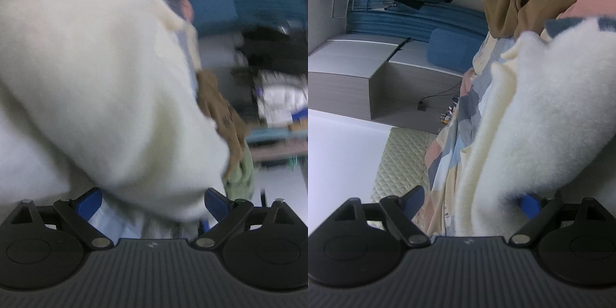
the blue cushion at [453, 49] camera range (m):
1.28
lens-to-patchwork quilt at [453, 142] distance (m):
0.85
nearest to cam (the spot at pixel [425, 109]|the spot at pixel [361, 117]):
spot at pixel [361, 117]
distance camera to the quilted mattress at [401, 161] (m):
1.25
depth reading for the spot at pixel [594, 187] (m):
0.13
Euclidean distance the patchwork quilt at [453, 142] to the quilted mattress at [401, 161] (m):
0.58
